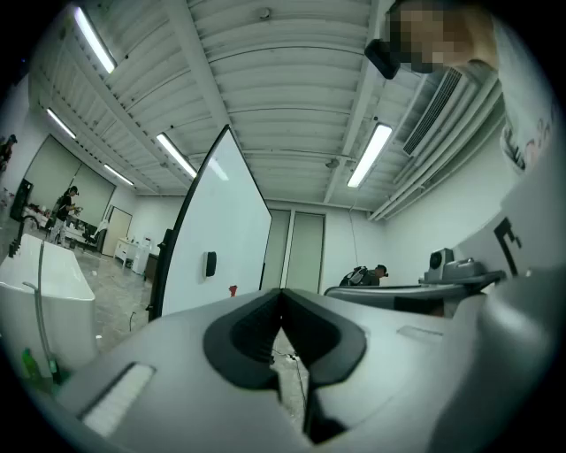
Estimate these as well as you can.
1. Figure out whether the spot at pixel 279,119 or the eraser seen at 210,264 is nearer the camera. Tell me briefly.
The eraser seen at 210,264 is closer to the camera.
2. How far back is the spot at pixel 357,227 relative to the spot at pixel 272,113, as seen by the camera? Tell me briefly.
That's about 1.3 meters.
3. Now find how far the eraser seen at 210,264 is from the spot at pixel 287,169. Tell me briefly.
About 2.1 meters apart.
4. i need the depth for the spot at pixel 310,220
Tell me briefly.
I'd estimate 2.9 meters.
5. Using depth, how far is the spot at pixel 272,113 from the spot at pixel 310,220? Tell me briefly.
roughly 2.1 meters
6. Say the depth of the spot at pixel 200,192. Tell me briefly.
Roughly 0.4 meters from the viewpoint.
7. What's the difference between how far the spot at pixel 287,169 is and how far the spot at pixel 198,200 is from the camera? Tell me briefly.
1.8 meters behind.
